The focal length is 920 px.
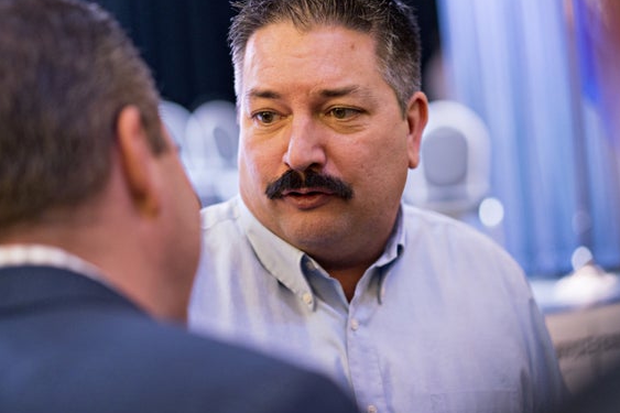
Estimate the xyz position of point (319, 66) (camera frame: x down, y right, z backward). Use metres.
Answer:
(-0.26, 0.02, -1.73)

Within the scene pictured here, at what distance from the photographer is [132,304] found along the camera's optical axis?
30.9 inches

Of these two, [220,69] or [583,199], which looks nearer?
[583,199]

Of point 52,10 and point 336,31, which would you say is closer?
point 52,10

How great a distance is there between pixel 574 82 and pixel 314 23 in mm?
5130

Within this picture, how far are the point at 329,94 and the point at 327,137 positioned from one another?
0.27 feet

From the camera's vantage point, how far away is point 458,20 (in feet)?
23.8

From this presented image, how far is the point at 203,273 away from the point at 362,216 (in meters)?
0.32

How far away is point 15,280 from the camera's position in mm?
749

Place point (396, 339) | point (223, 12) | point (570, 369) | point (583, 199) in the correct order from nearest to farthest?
point (396, 339) < point (570, 369) < point (583, 199) < point (223, 12)

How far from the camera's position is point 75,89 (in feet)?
2.59

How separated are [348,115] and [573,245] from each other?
5.06m

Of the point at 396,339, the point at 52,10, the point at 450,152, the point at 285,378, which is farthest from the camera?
the point at 450,152

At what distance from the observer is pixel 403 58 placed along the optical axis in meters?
1.87

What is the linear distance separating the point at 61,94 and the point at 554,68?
6.22 m

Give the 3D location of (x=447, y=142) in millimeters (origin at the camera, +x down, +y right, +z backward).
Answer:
(-368, 793, -5331)

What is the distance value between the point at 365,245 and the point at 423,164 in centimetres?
374

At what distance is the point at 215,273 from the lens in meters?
1.70

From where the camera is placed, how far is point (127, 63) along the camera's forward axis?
847 millimetres

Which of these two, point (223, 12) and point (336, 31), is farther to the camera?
point (223, 12)

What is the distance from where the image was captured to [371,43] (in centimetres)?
180

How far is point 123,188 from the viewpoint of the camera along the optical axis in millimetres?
820

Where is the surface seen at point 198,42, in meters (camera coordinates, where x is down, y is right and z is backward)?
(-1.51, -1.02, -8.53)
